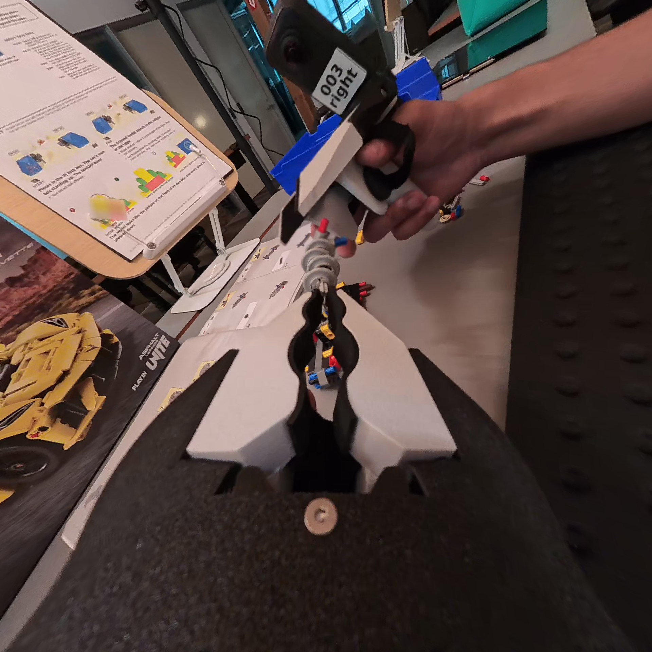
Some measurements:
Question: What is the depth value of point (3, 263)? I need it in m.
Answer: 0.313

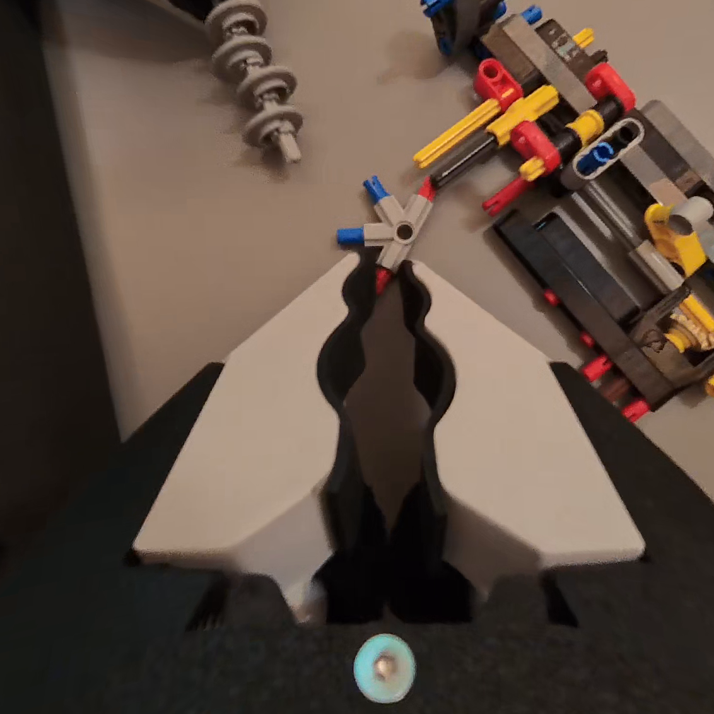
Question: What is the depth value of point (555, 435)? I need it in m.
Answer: 0.079

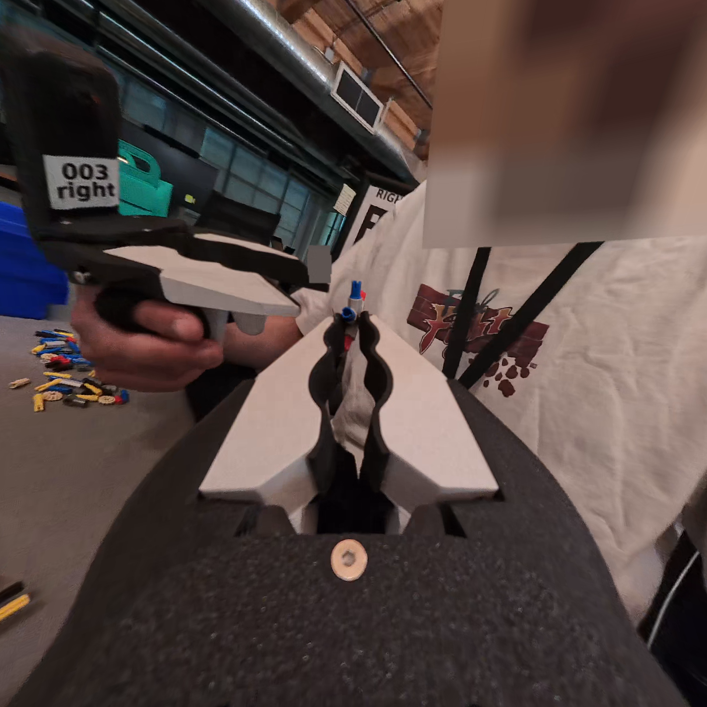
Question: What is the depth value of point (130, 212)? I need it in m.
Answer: 1.091

